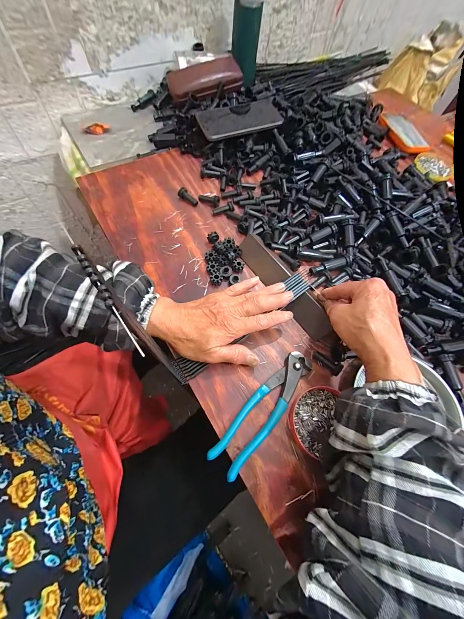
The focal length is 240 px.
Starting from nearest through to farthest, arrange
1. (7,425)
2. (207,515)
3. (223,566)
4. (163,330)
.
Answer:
(7,425), (163,330), (207,515), (223,566)

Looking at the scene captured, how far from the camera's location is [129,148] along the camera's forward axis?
0.514 metres

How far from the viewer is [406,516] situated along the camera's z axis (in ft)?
0.515

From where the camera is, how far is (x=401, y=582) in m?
0.142

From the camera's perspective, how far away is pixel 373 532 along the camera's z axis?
0.156 metres

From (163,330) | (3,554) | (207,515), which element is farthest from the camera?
(207,515)

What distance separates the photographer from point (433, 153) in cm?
55.7

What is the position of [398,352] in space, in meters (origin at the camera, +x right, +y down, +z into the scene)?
(0.151, 0.039, 0.216)

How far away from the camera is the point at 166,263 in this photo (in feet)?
1.228

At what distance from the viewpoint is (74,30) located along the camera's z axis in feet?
1.482

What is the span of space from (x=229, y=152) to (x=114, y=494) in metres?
0.647

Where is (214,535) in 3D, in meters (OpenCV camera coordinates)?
(-0.061, 0.782, 0.824)

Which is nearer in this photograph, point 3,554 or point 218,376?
point 3,554

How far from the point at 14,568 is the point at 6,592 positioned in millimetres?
10

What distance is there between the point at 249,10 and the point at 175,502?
0.925 metres

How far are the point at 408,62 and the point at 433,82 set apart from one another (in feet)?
0.406

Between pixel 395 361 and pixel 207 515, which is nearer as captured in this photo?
pixel 395 361

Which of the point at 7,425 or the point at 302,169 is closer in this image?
the point at 7,425

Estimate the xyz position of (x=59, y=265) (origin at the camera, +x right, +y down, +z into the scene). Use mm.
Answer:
(-183, -47, 252)

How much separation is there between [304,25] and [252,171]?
0.583 meters

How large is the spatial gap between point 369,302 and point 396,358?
0.198 ft

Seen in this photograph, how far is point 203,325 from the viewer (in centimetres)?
28.6

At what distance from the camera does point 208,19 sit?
554 millimetres
